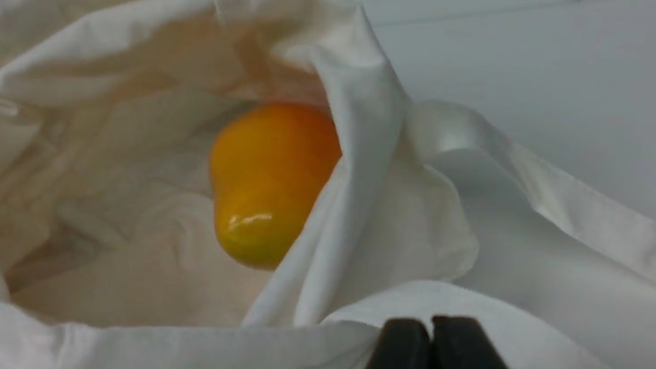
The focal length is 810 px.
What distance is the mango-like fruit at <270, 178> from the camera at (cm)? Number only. 34.8
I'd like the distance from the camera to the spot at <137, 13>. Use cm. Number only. 34.3
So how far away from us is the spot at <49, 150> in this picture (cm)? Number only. 37.5
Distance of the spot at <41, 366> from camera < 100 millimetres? no
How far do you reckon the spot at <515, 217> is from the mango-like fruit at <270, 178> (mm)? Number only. 124
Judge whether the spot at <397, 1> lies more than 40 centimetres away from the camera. yes
